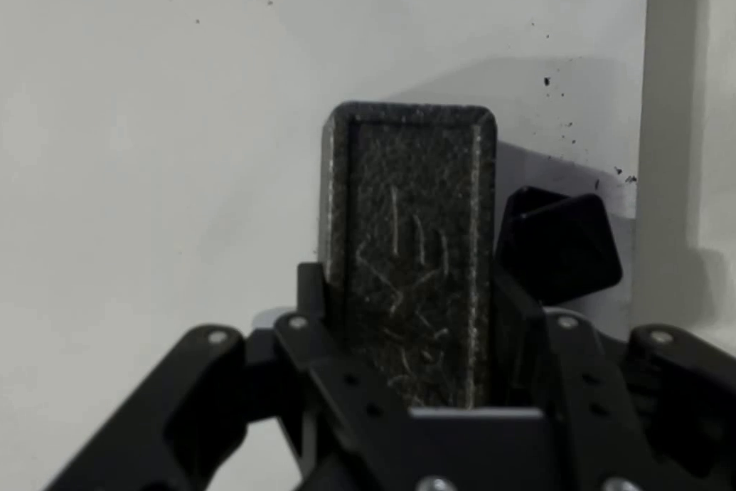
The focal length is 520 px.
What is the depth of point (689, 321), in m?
0.232
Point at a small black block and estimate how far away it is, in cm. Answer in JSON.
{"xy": [562, 249], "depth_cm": 17.2}
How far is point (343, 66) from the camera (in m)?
0.184
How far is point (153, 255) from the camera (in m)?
0.176
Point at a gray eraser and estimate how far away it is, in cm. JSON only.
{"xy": [412, 186], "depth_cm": 15.1}
